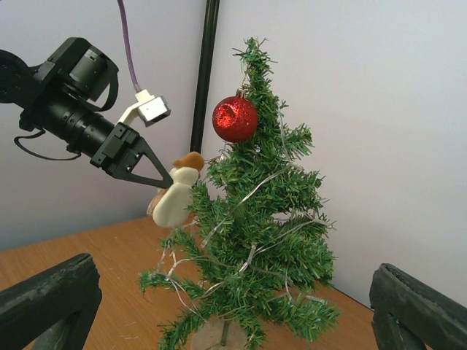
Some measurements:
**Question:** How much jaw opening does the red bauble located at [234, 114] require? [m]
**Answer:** Approx. 0.046 meters

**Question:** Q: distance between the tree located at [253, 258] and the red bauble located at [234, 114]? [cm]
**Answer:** Approx. 17.0 centimeters

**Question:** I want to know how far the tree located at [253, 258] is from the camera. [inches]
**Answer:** Approx. 13.4 inches

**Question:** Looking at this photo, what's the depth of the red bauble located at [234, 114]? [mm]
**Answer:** Approx. 289 millimeters

